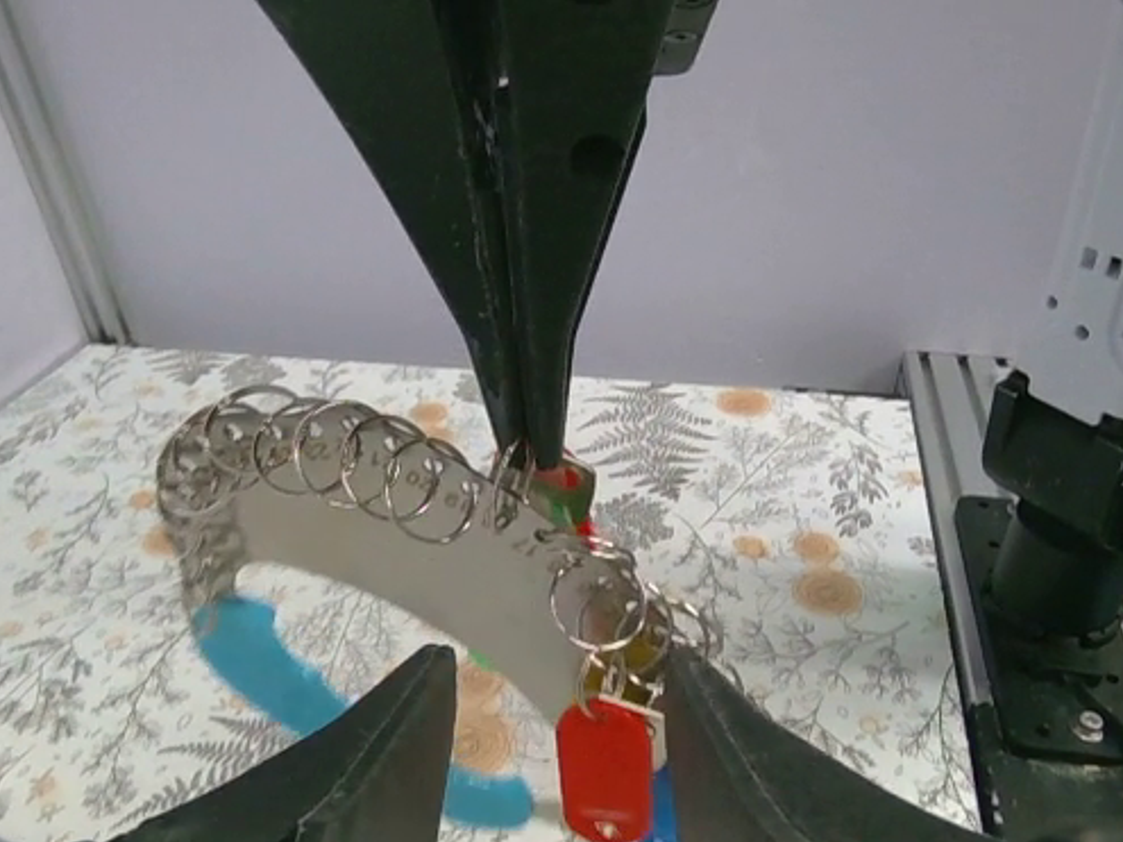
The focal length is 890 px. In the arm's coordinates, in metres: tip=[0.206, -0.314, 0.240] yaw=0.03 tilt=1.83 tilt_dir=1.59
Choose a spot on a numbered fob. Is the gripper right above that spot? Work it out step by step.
Numbered fob: at (604, 745)
Spot straight below the gripper: below the picture
Offset right in the picture ≈ 0.009 m
Offset up in the picture ≈ 0.028 m
Picture right, in the arm's axes = (cos(yaw), sin(yaw)) = (cos(0.03), sin(0.03)) = (1.000, 0.030)
Picture up, in the arm's axes = (-sin(yaw), cos(yaw)) = (-0.030, 1.000)
Move = offset right × picture right + offset up × picture up = 0.009 × (1.000, 0.030) + 0.028 × (-0.030, 1.000) = (0.008, 0.028) m
Target = tip + move = (0.206, -0.314) + (0.008, 0.028) = (0.214, -0.286) m
Distance to move = √(0.008² + 0.028²) = 0.029 m
Lined up (within 0.02 m)? 0.029 ≥ 0.02, so no
